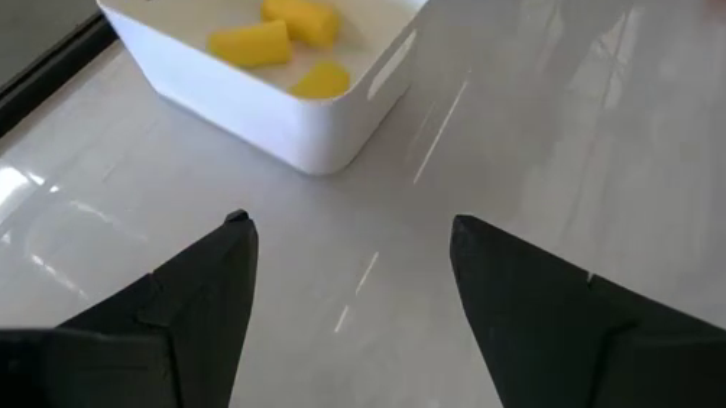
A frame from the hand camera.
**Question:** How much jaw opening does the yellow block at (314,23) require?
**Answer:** About 3.0 cm.

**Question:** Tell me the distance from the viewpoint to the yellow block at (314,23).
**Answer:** About 35.9 cm.

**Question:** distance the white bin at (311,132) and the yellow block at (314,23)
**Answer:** About 12.1 cm.

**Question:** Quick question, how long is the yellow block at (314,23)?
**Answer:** About 6.4 cm.

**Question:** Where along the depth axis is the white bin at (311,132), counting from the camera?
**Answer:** About 27.4 cm.

